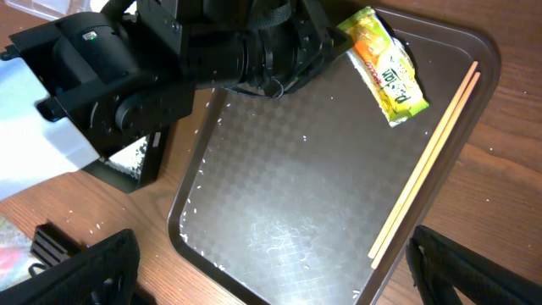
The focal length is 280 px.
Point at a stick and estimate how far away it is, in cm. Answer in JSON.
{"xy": [424, 158], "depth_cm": 30.3}
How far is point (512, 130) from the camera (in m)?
0.28
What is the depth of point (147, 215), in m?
0.46
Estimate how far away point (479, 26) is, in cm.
28.5
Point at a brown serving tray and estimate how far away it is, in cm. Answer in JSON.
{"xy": [301, 165], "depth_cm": 35.6}
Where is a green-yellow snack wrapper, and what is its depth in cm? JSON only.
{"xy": [377, 54], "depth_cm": 31.3}
